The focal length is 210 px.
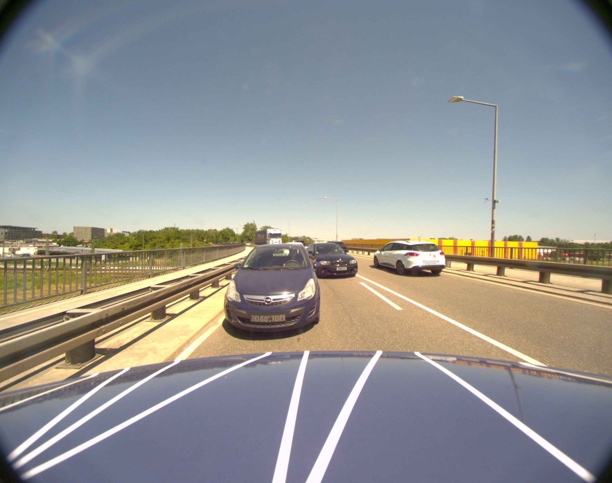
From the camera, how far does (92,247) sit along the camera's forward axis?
55.5m

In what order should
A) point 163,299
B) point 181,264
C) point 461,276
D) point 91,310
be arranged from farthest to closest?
point 181,264 > point 461,276 > point 91,310 > point 163,299

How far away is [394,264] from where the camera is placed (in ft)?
30.9

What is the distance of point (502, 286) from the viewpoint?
691 centimetres

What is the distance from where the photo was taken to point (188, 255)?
10.3 meters

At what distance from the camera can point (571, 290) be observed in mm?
6109

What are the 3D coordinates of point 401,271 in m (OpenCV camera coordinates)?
(3.93, 1.15, 8.90)

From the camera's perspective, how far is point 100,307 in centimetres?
486

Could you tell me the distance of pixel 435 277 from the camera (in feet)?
29.4

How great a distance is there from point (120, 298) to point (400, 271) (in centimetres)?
938

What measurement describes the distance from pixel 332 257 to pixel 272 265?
3.99 meters

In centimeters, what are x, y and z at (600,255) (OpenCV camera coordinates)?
(982, 38, 720)

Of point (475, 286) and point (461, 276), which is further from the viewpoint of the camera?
point (461, 276)

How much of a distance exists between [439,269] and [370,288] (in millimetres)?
2700

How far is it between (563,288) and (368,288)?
5.59 m

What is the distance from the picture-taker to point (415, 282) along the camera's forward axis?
8154 millimetres

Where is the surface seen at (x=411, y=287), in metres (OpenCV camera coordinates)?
(3.57, 1.48, 7.32)

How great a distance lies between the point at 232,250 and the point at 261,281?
16.3m

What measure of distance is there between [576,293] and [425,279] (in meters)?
3.79

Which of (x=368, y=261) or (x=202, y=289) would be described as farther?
(x=368, y=261)

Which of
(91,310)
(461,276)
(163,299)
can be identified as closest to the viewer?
(163,299)

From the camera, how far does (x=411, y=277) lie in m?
8.24

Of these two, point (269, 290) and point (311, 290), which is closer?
point (269, 290)
